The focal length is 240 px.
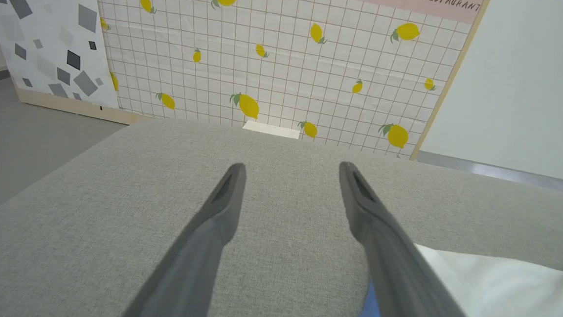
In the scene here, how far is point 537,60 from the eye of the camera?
86.0 cm

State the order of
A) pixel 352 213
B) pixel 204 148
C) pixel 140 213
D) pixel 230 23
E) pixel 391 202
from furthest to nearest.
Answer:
1. pixel 230 23
2. pixel 204 148
3. pixel 391 202
4. pixel 140 213
5. pixel 352 213

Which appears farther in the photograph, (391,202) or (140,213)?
(391,202)

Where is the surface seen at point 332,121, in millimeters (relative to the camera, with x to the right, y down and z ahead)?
(200, -147, 938)

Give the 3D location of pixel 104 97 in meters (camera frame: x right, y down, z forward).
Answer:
(-0.780, -0.270, 1.040)

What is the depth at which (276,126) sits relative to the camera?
38.72 inches

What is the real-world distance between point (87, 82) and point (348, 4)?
1093mm

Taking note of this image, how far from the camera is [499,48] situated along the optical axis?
861 mm

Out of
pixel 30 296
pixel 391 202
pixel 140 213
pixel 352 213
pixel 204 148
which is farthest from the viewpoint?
pixel 204 148

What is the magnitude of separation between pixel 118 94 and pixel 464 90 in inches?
57.59

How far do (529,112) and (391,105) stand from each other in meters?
0.658

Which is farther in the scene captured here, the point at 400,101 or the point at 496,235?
the point at 400,101

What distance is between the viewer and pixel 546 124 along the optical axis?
979 millimetres

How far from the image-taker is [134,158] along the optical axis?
0.350m

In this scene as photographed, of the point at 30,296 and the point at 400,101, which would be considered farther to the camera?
the point at 400,101

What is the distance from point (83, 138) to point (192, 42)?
63.6cm

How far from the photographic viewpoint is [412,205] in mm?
322

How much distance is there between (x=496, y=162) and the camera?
1.106 m

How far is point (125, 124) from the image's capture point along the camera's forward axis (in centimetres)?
109.6

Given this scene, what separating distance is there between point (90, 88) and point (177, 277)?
51.22 inches

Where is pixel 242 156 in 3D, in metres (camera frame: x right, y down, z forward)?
(-0.062, -0.004, 0.377)

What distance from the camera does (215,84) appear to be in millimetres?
933

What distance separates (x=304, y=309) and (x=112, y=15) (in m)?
1.111
